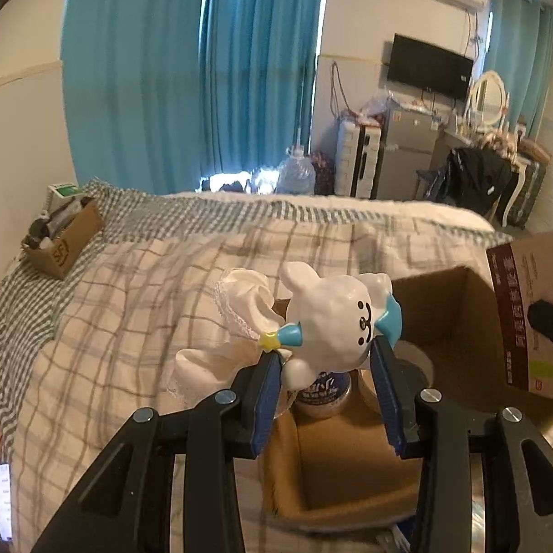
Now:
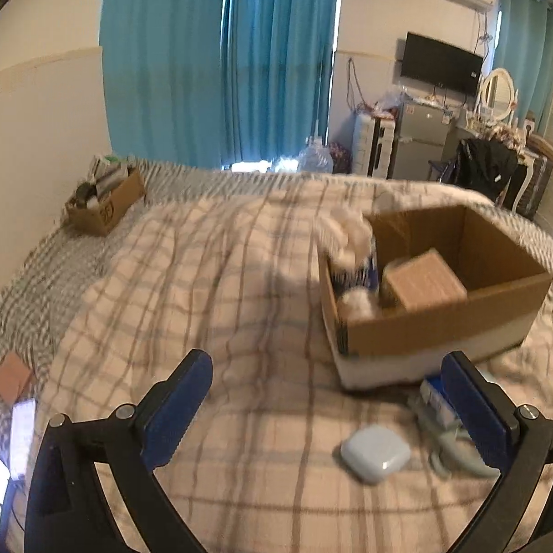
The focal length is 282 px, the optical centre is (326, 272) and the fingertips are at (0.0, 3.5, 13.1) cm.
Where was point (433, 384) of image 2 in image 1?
[404, 528]
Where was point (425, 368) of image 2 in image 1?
[397, 518]
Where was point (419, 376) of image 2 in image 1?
[389, 523]
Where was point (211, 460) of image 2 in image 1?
out of view
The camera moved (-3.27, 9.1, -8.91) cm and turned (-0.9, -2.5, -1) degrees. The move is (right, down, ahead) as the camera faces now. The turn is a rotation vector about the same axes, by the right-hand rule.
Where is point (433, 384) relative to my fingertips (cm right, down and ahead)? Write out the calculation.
Match in image 1: (404, 528)
Lens distortion: too large to triangulate
Estimated depth ≈ 22.4 cm
Right of the camera ≈ 9.6 cm
Down from the camera ≈ 10.0 cm
From the fingertips = (right, down, depth) − fingertips = (9.6, 10.0, 22.4) − (0.0, 3.5, 13.1) = (9.6, 6.5, 9.3) cm
If I closed now, would that point be between the fingertips? no
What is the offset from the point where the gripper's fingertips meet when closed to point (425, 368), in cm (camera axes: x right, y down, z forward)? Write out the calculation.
Match in image 1: (397, 518)
Lens distortion: too large to triangulate
Estimated depth ≈ 22.9 cm
Right of the camera ≈ 8.8 cm
Down from the camera ≈ 8.5 cm
From the fingertips = (right, down, depth) − fingertips = (8.8, 8.5, 22.9) − (0.0, 3.5, 13.1) = (8.8, 5.0, 9.8) cm
If I closed now, would that point be between the fingertips? no
